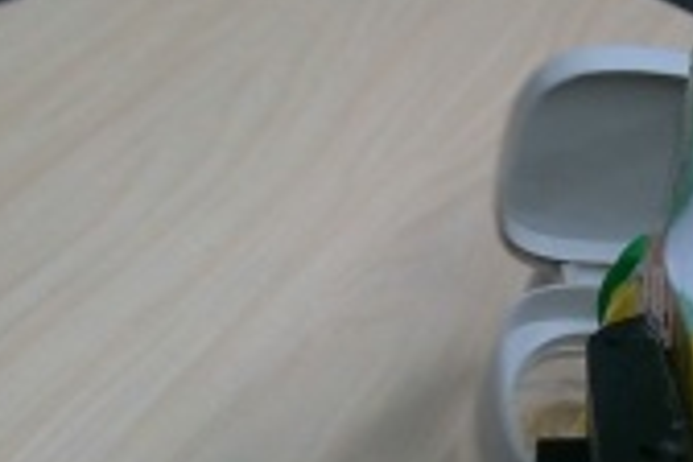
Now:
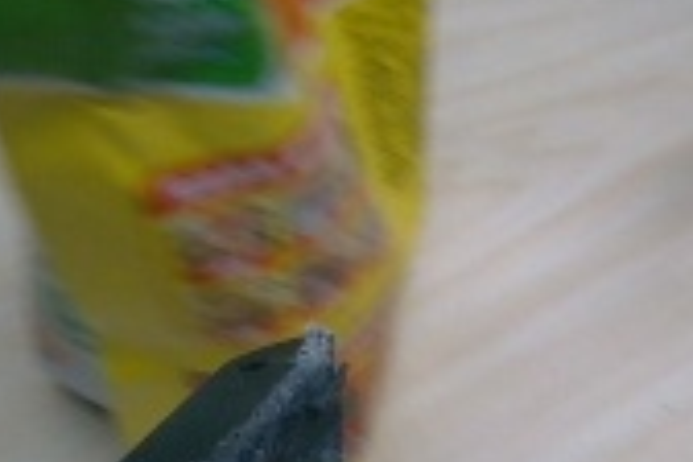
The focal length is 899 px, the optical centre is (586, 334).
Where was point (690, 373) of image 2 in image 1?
out of view
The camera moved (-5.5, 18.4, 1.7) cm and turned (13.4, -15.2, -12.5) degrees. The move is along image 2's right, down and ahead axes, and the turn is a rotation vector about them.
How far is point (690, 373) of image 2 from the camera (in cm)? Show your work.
Match in image 1: out of view, so can't triangulate
Estimated depth ≈ 24.9 cm
